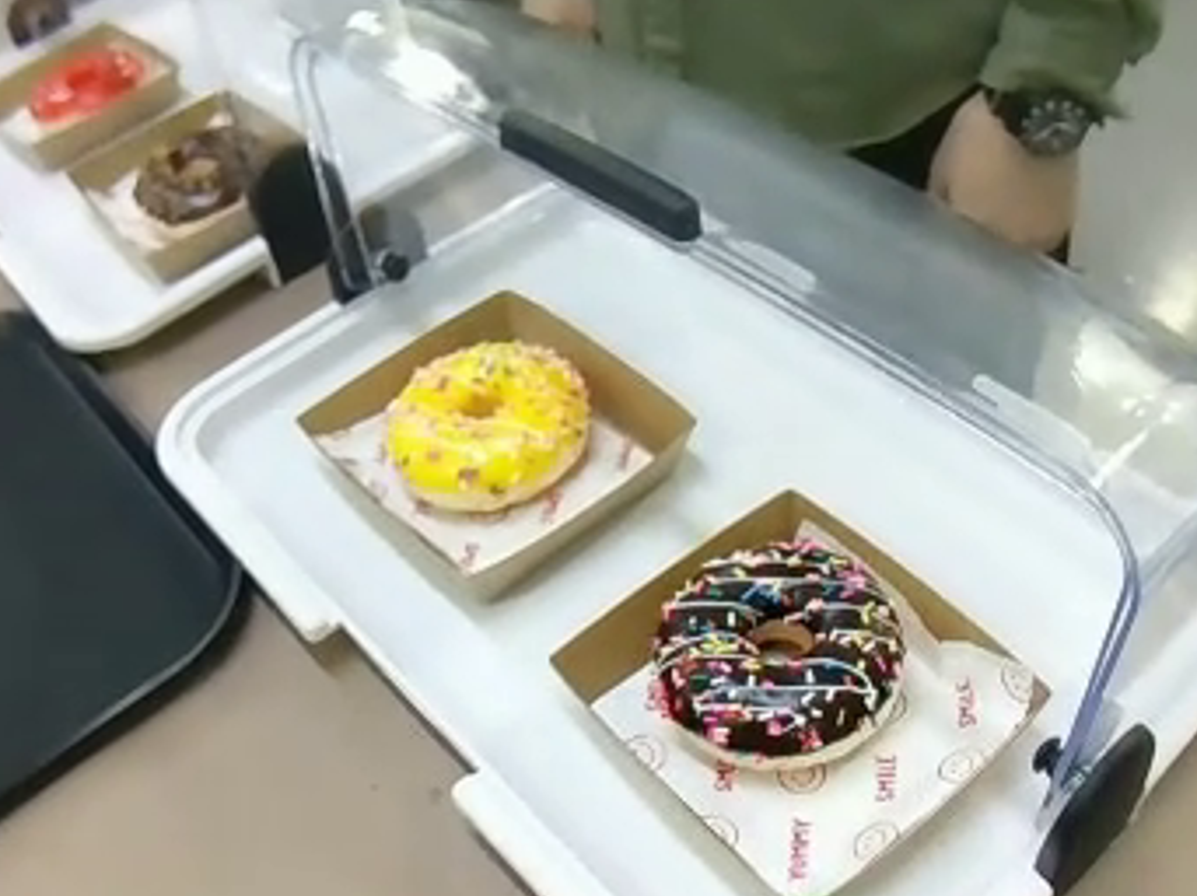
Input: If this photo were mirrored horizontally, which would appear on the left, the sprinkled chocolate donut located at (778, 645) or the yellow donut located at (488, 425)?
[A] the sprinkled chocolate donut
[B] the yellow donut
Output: A
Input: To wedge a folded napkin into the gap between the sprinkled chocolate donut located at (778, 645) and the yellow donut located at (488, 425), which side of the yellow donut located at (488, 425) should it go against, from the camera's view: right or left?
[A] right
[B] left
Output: A
